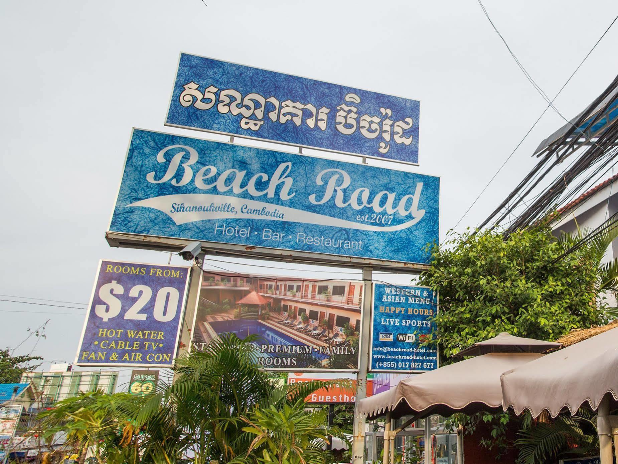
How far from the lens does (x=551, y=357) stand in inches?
183

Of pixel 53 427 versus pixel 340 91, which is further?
pixel 340 91

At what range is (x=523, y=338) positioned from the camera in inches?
250

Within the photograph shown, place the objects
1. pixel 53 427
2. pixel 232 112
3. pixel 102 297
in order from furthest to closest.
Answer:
pixel 232 112
pixel 102 297
pixel 53 427

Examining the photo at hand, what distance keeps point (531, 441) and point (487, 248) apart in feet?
10.9

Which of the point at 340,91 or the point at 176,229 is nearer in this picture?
the point at 176,229

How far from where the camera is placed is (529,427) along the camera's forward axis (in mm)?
7492

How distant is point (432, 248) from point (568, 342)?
12.8 feet

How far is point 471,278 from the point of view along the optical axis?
30.5ft

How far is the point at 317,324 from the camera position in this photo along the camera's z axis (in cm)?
930

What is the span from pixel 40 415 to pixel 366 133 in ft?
24.7

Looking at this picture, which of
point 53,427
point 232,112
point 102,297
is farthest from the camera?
point 232,112

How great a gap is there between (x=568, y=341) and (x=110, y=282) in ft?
22.5

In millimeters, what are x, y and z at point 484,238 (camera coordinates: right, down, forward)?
(3144, 117, 9359)

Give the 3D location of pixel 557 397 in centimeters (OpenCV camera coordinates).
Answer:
(175, 117, 368)

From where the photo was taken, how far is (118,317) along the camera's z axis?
27.8 feet

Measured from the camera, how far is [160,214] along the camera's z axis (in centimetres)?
910

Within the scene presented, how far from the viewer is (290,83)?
10602 millimetres

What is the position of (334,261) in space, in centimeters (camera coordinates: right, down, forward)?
(48, 54, 962)

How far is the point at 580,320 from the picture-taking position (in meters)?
8.84

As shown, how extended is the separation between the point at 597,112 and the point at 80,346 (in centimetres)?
921

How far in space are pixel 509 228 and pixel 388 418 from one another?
236 inches

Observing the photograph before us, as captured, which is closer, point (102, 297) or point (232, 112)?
point (102, 297)
